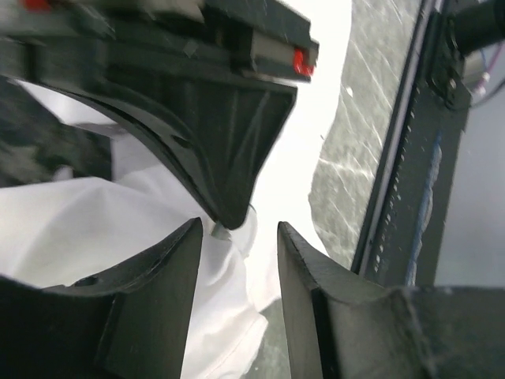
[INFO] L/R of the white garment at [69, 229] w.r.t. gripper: Left
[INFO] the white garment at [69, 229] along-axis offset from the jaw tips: 1.3 centimetres
